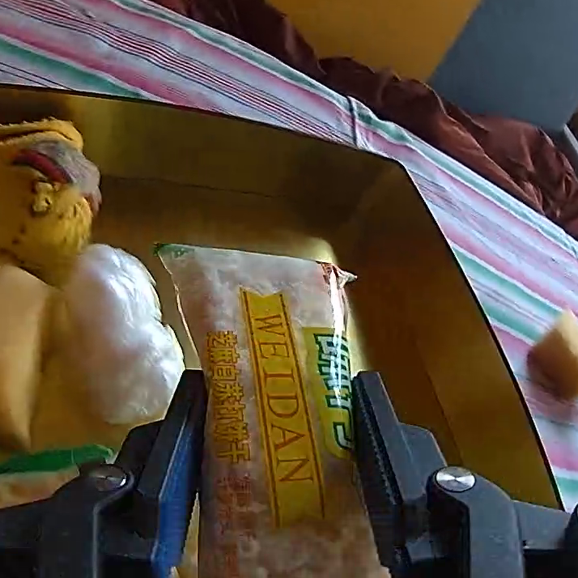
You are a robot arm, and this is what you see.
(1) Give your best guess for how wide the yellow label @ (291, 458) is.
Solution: roughly 1.1 centimeters
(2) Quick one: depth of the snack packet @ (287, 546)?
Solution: Depth: 8.6 centimeters.
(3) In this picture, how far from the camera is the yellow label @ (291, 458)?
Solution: About 9.6 centimeters from the camera.
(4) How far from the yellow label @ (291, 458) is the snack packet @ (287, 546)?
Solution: Just about 1.9 centimeters.
